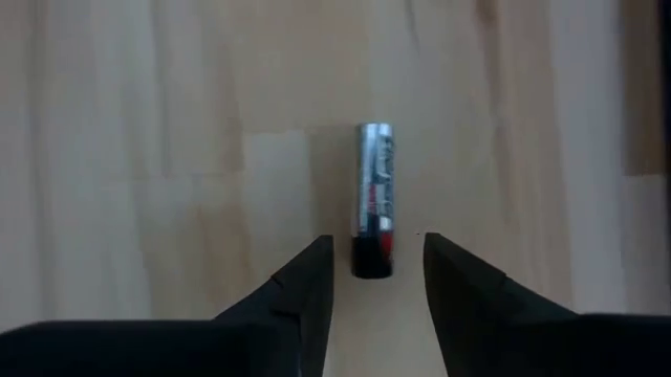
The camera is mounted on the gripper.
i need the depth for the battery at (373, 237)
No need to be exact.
11 cm
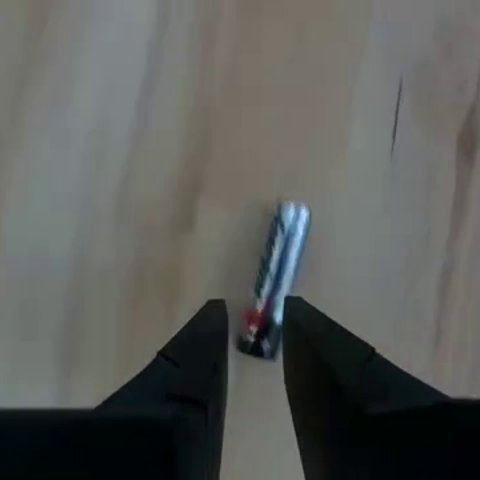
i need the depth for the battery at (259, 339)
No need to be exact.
14 cm
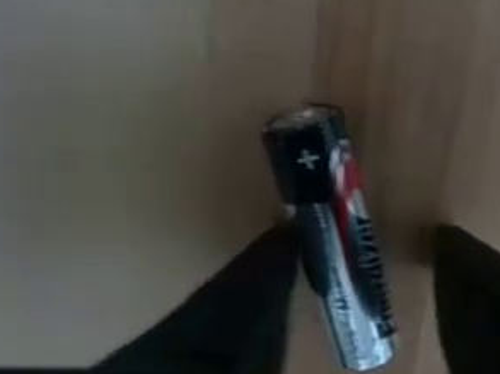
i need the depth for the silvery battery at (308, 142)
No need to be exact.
8 cm
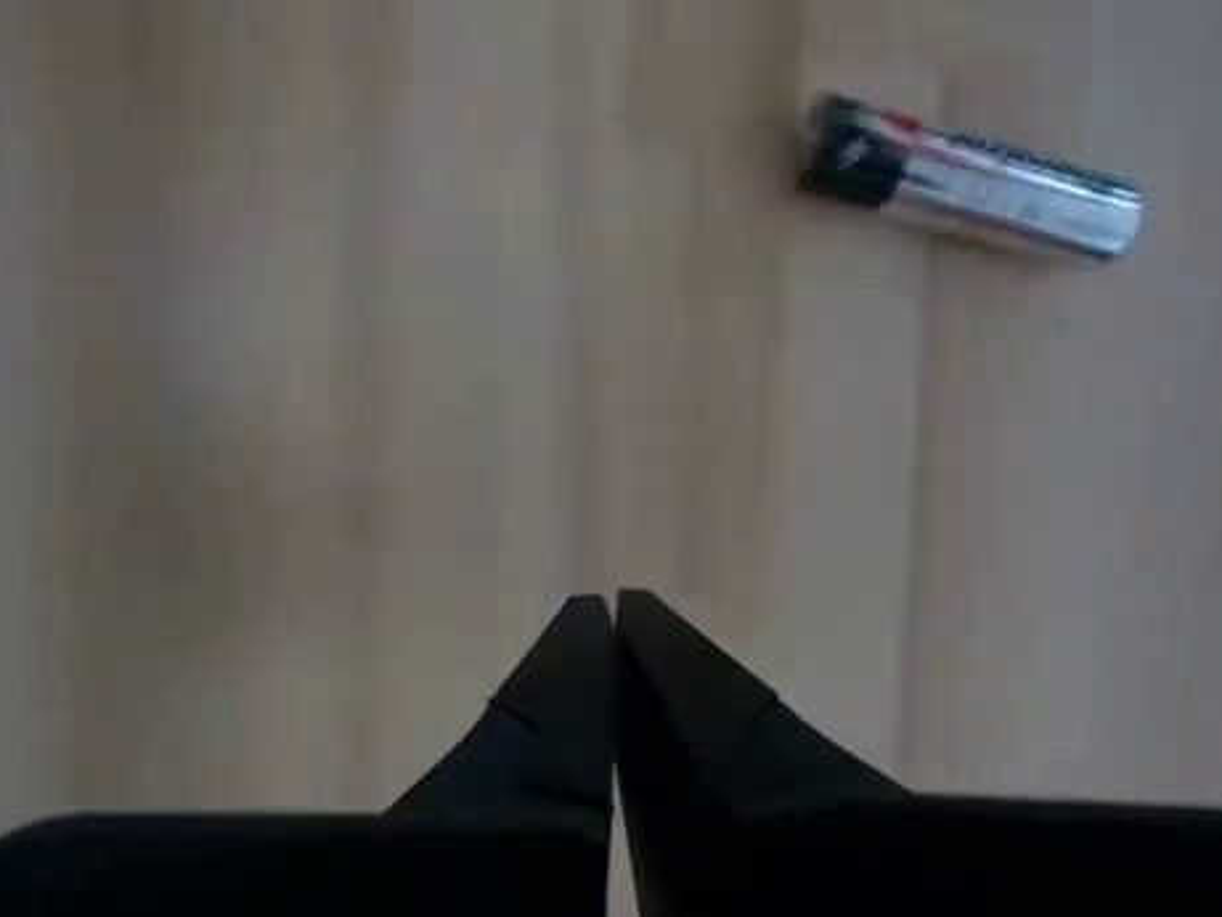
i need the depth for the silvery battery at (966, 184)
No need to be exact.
14 cm
